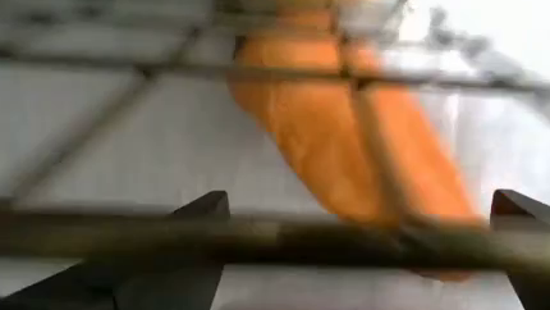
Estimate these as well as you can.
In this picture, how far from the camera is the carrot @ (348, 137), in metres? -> 0.127m.
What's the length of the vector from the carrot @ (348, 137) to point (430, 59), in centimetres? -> 4.8cm.
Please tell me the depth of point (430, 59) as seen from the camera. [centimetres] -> 14.4cm.
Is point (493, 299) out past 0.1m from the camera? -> Yep.
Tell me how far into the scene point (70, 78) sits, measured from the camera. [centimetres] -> 15.3cm.
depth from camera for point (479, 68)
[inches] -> 5.7in.
